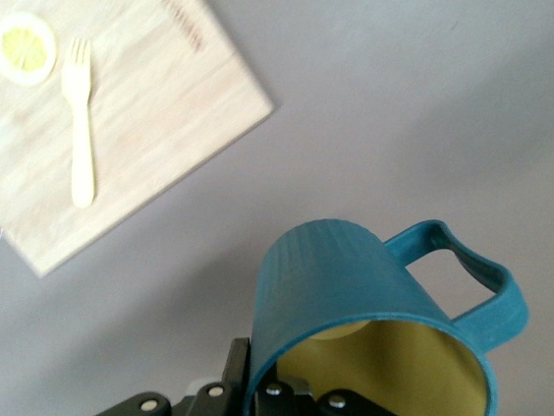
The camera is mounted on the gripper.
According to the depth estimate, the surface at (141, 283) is 17.6 in from the camera.
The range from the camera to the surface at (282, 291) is 6.1 in.
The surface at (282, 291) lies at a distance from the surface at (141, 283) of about 13.3 in.
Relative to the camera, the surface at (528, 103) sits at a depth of 14.5 in.
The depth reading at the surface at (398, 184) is 15.8 in.
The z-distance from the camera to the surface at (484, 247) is 16.2 in.
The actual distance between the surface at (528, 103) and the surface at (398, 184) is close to 5.7 in.
